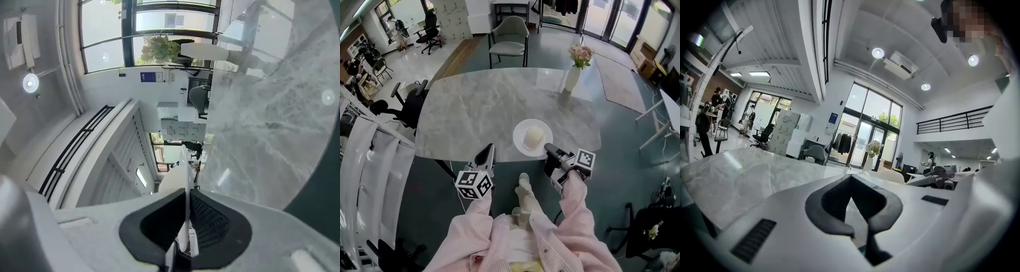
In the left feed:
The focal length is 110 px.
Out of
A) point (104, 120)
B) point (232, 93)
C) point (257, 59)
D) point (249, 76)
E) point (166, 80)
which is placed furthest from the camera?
point (166, 80)

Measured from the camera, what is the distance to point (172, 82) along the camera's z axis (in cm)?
301.1

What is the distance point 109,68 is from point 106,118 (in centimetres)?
188.0

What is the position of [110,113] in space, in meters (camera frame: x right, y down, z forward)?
(-1.609, -0.611, 2.768)

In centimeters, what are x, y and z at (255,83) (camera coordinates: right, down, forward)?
(22.5, -14.6, 21.3)

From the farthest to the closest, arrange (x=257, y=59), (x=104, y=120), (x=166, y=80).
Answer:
(x=166, y=80) > (x=104, y=120) > (x=257, y=59)

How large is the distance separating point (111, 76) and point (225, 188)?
13.255ft

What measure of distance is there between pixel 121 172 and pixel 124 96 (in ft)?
7.932

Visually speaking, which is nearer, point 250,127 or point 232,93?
point 250,127

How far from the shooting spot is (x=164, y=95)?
3324mm

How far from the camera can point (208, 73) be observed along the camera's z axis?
2.698 m

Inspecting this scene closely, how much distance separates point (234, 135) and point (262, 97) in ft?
0.586

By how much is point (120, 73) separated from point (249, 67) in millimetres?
3695

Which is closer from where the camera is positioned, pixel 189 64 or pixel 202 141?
pixel 189 64

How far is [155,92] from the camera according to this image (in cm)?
329.7

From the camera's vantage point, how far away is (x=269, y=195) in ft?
0.497

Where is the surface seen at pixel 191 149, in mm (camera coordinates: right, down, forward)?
(863, 571, 4308)

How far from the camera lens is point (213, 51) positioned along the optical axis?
14.44 inches

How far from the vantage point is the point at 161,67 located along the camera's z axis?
277.9cm

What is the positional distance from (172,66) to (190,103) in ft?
3.994

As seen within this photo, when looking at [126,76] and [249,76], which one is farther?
[126,76]

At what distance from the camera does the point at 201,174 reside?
0.910m

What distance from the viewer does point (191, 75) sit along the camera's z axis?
279.7cm
